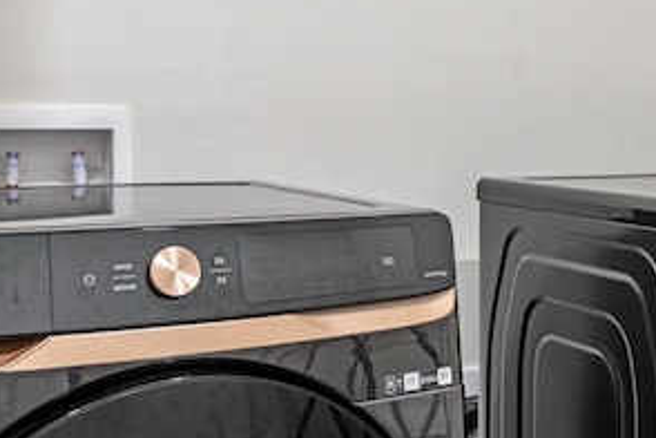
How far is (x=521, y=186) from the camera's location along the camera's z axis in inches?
65.4

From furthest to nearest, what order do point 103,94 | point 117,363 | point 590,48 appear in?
point 590,48, point 103,94, point 117,363

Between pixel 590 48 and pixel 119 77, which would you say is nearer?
pixel 119 77

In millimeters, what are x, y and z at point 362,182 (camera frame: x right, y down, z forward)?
(61, -65, 1890)

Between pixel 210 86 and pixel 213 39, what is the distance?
77mm

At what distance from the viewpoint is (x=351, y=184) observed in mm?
1881

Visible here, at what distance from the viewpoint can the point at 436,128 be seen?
1940 mm

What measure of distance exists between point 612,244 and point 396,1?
672 millimetres

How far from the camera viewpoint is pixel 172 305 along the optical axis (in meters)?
1.02

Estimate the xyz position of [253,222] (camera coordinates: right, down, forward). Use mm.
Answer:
(-73, 3, 1081)

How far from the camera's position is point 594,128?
2.08 m

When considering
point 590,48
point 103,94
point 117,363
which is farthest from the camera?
point 590,48

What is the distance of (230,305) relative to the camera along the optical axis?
1039 mm

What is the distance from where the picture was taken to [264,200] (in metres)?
1.40

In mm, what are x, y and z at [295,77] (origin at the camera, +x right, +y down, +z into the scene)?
(-54, -241, 1833)

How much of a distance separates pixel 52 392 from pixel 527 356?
0.90m

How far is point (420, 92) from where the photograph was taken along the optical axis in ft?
6.31

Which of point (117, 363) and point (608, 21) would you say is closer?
point (117, 363)

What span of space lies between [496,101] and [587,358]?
0.62m

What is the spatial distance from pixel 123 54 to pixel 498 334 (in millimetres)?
749

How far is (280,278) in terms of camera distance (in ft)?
3.50

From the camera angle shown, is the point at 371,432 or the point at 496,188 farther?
the point at 496,188

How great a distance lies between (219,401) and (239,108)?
85 cm
